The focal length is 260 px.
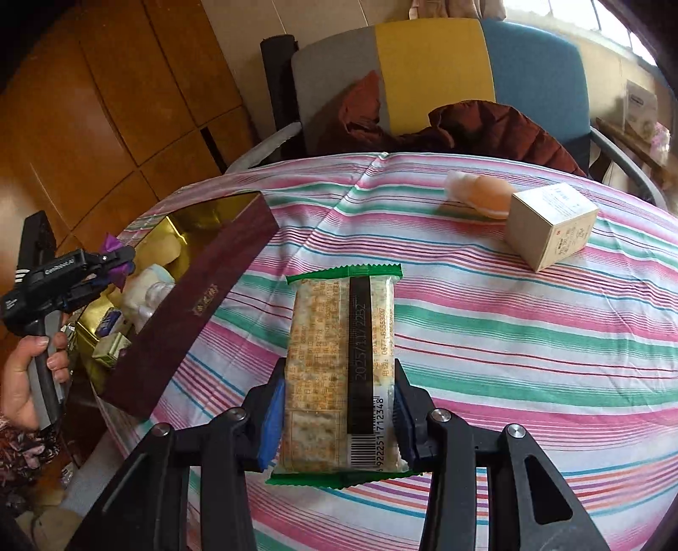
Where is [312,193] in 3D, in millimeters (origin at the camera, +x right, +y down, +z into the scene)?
(-33, -141, 339)

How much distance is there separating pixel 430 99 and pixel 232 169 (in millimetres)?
684

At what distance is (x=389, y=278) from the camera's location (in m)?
0.126

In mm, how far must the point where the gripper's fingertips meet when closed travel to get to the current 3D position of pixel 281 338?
79

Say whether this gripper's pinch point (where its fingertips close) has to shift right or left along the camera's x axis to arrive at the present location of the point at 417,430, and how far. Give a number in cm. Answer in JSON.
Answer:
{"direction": "right", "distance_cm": 2.4}

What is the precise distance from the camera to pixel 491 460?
6.1cm

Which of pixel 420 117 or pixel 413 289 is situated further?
pixel 420 117

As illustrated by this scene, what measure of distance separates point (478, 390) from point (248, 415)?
12.9cm

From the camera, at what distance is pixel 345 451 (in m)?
0.085

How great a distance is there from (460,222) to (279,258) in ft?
0.619

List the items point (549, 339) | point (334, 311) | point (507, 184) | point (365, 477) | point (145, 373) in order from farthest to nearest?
point (507, 184) > point (145, 373) > point (549, 339) > point (334, 311) > point (365, 477)

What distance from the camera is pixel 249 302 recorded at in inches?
9.15

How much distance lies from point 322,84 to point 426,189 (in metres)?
0.836

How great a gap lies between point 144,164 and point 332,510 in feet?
3.999

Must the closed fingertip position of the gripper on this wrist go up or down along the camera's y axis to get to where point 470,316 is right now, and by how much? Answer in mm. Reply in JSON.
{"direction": "up", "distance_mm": 22}

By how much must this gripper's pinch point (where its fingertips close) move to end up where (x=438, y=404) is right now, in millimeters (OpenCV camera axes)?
(58, 26, 5)

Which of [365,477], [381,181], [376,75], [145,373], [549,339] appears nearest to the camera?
[365,477]

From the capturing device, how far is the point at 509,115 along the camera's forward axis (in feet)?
1.119

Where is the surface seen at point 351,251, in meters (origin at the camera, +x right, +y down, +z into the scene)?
(0.013, -0.041, 0.241)

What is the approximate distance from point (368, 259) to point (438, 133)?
443 millimetres

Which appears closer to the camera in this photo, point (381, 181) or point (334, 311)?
point (334, 311)

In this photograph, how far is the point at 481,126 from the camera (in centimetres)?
39.5

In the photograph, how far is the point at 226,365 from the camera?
0.192m

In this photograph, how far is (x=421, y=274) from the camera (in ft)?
0.660

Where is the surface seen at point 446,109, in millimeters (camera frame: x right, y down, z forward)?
(230, -392, 408)

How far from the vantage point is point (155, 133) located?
750 millimetres

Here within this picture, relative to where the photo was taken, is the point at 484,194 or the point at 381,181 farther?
the point at 381,181
